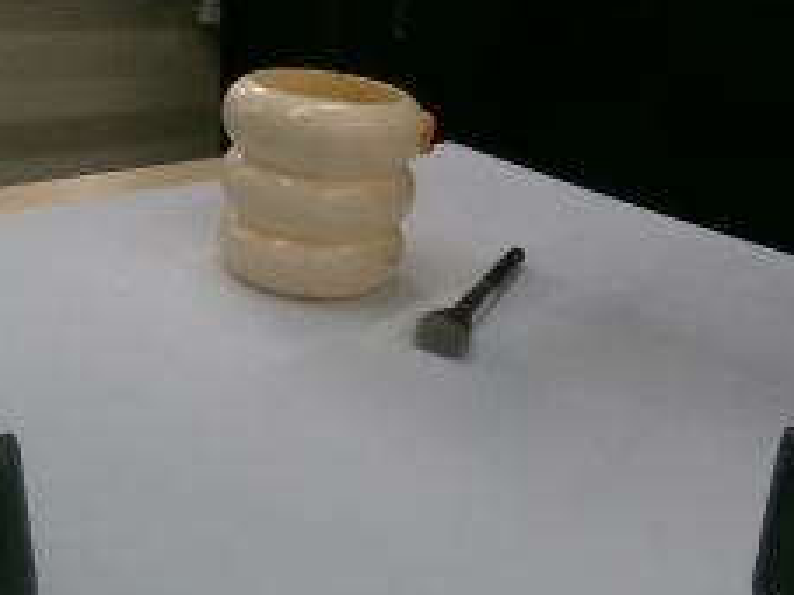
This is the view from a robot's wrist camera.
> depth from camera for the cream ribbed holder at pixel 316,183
Looks like 361 millimeters.
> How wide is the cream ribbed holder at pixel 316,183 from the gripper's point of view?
roughly 97 millimeters
